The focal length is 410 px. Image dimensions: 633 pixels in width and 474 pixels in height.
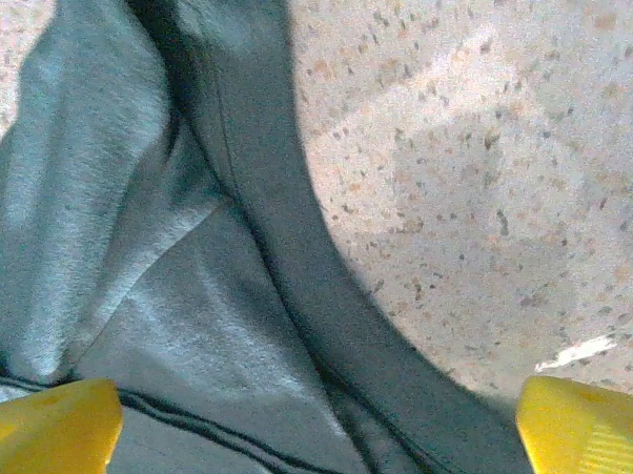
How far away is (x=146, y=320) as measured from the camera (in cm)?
15.7

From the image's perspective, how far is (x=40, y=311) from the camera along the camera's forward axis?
15.4 centimetres

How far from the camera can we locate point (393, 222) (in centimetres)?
13.0

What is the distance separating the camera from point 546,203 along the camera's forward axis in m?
0.117

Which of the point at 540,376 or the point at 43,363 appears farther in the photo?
the point at 43,363

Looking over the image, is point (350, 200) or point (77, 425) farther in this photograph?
point (350, 200)

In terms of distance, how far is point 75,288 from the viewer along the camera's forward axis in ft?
0.502

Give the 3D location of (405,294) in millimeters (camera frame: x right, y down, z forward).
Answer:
(29, 19, 133)

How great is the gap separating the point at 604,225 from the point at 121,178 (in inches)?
6.00

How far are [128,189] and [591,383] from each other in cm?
16.2

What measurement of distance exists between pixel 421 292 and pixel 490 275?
0.021 metres

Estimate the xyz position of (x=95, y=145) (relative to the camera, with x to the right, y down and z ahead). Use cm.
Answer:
(-7.5, -3.1, 13.8)

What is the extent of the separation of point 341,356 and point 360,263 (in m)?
0.034

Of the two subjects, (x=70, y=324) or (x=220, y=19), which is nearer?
(x=220, y=19)

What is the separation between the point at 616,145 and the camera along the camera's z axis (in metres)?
0.111

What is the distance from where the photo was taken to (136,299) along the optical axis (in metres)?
0.157

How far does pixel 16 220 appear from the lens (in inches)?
6.22

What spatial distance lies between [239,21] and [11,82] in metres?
0.103

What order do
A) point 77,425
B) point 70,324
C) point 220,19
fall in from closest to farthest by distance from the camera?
point 77,425, point 220,19, point 70,324

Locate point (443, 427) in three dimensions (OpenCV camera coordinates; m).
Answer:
(0.042, 0.063, 0.135)

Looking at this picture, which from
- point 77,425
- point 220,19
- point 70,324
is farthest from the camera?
point 70,324

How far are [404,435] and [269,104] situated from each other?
12.1 cm

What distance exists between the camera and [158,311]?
156 mm
